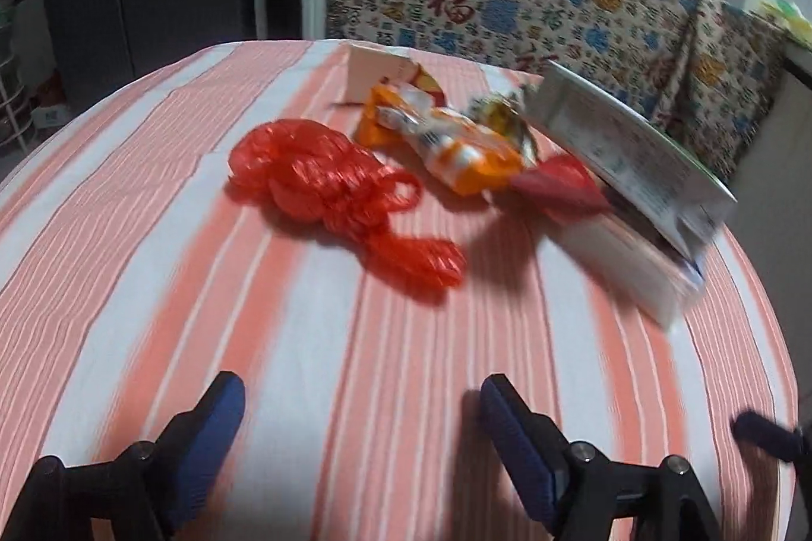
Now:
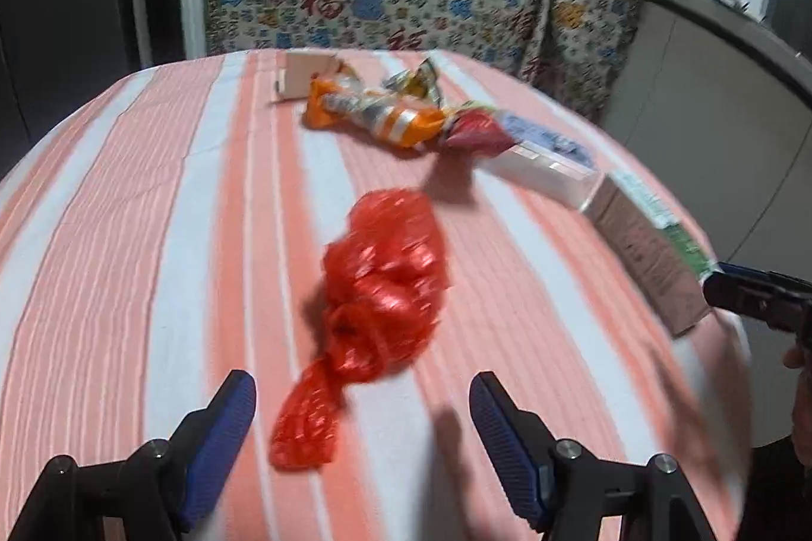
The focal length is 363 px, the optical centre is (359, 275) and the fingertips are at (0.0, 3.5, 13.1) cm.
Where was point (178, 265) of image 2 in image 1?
[134, 283]
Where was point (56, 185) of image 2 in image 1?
[83, 157]
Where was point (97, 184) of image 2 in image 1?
[114, 167]
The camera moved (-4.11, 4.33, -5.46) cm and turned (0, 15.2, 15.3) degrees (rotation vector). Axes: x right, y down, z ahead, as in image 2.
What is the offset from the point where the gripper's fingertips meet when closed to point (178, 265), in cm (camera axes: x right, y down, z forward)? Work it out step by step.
Match in image 1: (134, 283)
Lens distortion: too large to triangulate
Depth ~ 16.4 cm
Right of the camera ~ -9.0 cm
Down from the camera ~ -0.5 cm
Offset = (right, down, depth) - fingertips = (-9.0, -0.5, 16.4) - (0.0, 3.5, 13.1) = (-9.0, -4.0, 3.3) cm
Would the fingertips close on that exact spot? no
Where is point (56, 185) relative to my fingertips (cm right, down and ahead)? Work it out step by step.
Match in image 1: (83, 157)
Lens distortion: too large to triangulate
Depth ~ 19.5 cm
Right of the camera ~ -22.6 cm
Down from the camera ~ -6.7 cm
Offset = (right, down, depth) - fingertips = (-22.6, -6.7, 19.5) - (0.0, 3.5, 13.1) = (-22.6, -10.2, 6.4) cm
Would the fingertips close on that exact spot? no
